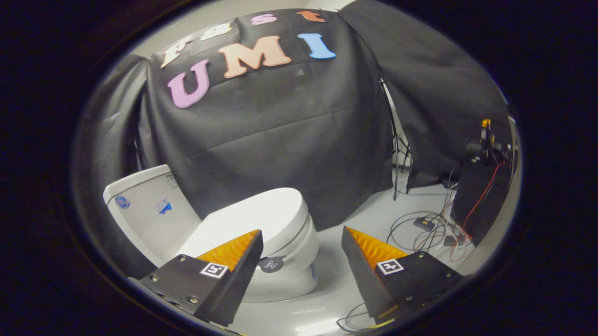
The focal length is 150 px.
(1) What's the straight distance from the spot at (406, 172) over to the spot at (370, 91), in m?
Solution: Best guess: 0.945 m.
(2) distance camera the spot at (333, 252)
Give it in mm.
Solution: That's 673 mm.
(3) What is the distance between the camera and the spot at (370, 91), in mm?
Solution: Depth: 717 mm.
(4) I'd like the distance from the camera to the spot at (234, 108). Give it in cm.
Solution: It's about 64.9 cm away.
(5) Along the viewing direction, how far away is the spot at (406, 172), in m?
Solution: I'd say 1.224 m.
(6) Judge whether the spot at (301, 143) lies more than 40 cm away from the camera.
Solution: Yes.
